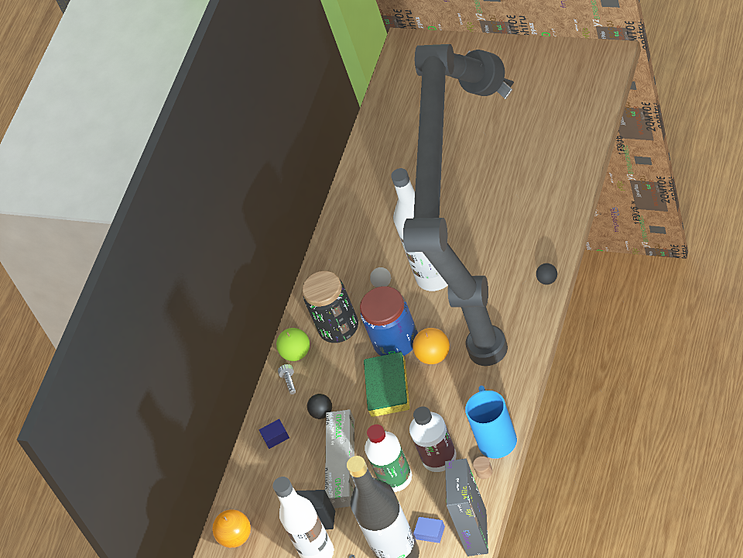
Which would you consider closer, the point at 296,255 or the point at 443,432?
the point at 443,432

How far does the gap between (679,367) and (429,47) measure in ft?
3.811

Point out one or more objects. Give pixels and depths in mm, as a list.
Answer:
- ball [319,406]: 3691 mm
- box [339,457]: 3622 mm

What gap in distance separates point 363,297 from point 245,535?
0.483 metres

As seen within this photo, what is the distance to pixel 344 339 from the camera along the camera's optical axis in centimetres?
380.7

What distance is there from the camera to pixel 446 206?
12.967 feet

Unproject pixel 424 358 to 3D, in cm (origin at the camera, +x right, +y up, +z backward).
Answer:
(9.6, -14.4, -370.3)

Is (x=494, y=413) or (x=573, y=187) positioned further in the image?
(x=573, y=187)

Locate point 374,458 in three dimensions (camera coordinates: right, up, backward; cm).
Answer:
(0.6, -30.8, -351.5)

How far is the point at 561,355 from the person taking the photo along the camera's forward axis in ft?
15.011

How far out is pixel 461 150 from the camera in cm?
402.7

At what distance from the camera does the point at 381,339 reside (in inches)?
146.24

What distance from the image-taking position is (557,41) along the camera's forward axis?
413.9cm

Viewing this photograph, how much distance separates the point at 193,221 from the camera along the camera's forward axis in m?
3.833

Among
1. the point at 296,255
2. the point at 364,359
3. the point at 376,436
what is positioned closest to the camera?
the point at 376,436

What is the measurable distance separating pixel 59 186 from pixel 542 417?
1.162 metres

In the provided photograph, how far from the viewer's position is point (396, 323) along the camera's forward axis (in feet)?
12.092

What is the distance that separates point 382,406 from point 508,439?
253 millimetres
